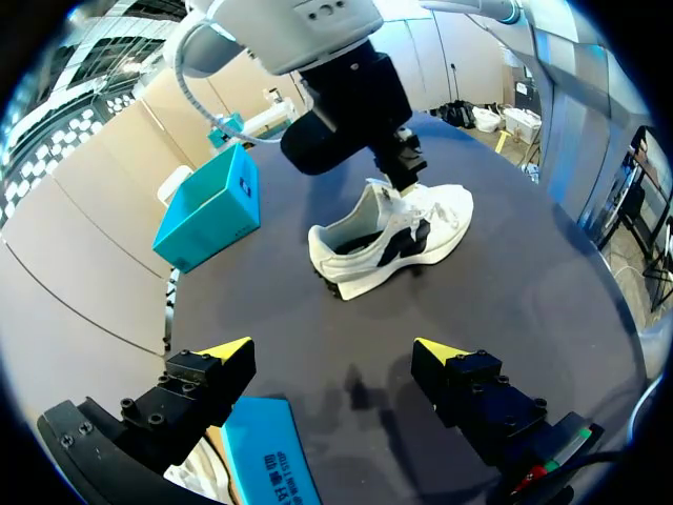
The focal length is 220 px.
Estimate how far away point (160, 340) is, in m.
1.372
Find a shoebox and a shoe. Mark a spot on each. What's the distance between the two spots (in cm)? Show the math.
Shoebox: at (213, 210), depth ≈ 45.7 cm
Shoe: at (391, 231), depth ≈ 28.1 cm
Offset across the image ≈ 36.4 cm
Depth offset = 45.7 - 28.1 = 17.6 cm
Straight-line distance = √(offset across the image² + depth offset²) = √(36.4² + 17.6²) = 40.4 cm
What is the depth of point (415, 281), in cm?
32.7
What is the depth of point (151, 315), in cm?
141.4
